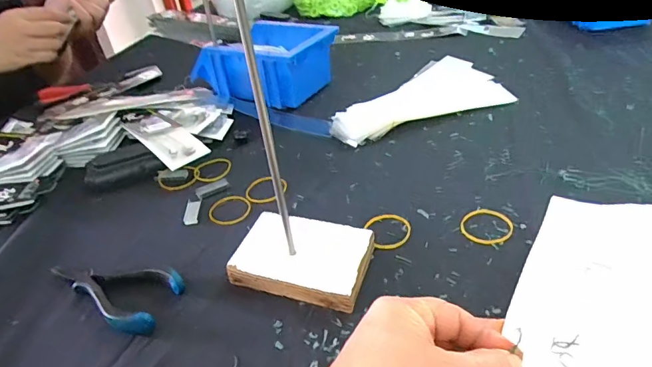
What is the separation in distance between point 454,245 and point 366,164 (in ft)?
0.47

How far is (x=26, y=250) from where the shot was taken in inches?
15.41

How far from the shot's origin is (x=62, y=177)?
49.1cm

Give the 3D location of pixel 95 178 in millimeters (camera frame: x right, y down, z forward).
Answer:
(-246, -5, 462)

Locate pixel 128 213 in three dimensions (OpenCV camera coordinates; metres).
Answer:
(-0.194, 0.029, 0.427)

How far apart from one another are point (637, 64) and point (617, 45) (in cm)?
8.1

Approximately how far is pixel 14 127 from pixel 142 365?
454 millimetres

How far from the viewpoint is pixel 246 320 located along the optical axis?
1.028ft

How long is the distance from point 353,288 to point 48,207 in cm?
33.5

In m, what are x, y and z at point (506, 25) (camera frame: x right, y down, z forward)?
(0.324, -0.283, 0.778)

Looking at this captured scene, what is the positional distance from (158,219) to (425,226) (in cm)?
25.1

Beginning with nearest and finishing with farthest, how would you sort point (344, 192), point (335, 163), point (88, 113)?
point (344, 192), point (335, 163), point (88, 113)

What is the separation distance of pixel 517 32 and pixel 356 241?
581 mm

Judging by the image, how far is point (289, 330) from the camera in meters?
0.30

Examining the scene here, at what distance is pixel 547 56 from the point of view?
0.64 meters

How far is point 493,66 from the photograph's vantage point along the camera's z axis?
62.1 centimetres

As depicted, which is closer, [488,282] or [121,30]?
[488,282]

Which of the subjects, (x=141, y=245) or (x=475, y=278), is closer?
(x=475, y=278)

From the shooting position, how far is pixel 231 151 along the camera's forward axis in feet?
1.67

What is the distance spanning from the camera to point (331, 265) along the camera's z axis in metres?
0.33

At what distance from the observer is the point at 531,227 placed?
1.182 ft

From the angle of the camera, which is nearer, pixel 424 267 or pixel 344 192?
pixel 424 267

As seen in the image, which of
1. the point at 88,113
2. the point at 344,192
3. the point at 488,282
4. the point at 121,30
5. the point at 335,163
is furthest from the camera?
the point at 121,30
